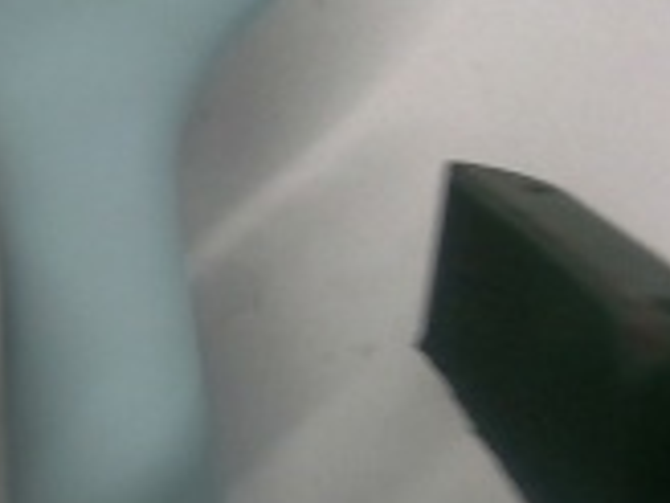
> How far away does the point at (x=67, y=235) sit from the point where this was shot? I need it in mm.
Estimated at 81 mm.
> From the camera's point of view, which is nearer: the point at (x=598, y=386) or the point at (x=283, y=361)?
The point at (x=598, y=386) is nearer the lens.
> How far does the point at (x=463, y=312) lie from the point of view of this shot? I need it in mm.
The camera is 98 mm from the point at (x=463, y=312).
